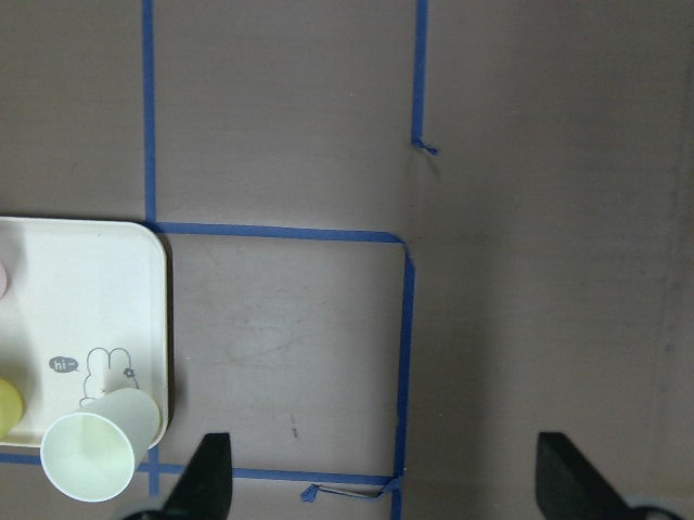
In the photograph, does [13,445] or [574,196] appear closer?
[574,196]

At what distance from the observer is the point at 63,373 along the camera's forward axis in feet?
1.595

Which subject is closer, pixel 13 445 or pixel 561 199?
pixel 561 199

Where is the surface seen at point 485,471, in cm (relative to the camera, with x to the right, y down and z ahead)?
(13.2, 20.5, 49.0)

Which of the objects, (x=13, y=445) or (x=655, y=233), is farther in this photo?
(x=13, y=445)

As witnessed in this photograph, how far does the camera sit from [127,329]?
0.478 metres

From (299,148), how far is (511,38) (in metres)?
0.208

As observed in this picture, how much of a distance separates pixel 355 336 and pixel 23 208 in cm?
33.1

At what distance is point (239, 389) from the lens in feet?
1.591

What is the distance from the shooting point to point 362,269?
1.531 feet

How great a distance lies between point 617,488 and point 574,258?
233 mm

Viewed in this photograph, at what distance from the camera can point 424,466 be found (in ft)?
1.610

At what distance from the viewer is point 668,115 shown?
0.443 m

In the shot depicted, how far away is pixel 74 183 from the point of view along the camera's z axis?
1.516 feet

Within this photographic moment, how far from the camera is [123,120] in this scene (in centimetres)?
45.3

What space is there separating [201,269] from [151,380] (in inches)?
4.75

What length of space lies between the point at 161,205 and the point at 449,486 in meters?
0.386

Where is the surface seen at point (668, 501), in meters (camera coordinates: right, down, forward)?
(0.313, 0.235, 0.491)

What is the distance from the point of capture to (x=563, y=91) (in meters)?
0.442

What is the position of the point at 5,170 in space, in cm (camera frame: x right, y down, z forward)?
(-31.7, -8.4, 46.2)

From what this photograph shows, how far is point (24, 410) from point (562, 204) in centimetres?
55.0
